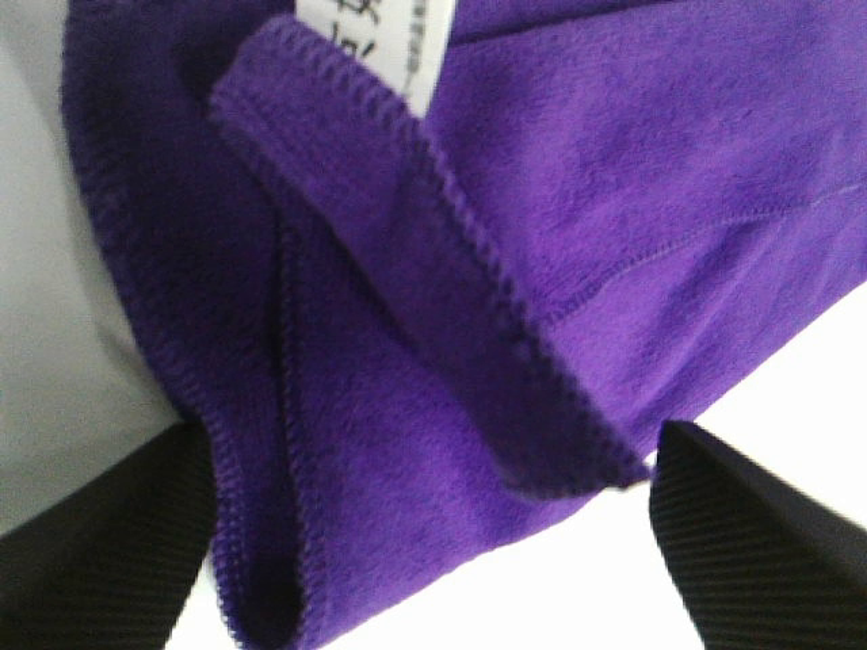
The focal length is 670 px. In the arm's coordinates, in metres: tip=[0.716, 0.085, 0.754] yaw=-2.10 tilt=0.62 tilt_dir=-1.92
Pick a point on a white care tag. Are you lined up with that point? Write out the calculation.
White care tag: pixel (373, 41)
Spot straight below the gripper: (387, 439)
Error right in the image ≈ -0.002 m
Error up in the image ≈ 0.073 m
Image right, in the arm's axes = (cos(yaw), sin(yaw)) = (cos(-2.10), sin(-2.10)) = (-0.505, -0.863)
Image up, in the arm's axes = (-sin(yaw), cos(yaw)) = (0.863, -0.505)
Move = error right × image right + error up × image up = -0.002 × (-0.505, -0.863) + 0.073 × (0.863, -0.505) = (0.064, -0.035) m
Target = tip + move = (0.716, 0.085) + (0.064, -0.035) = (0.780, 0.050) m
Distance to move = √(0.064² + (-0.035)²) = 0.073 m
Lined up (within 0.02 m)? 0.073 ≥ 0.02, so no
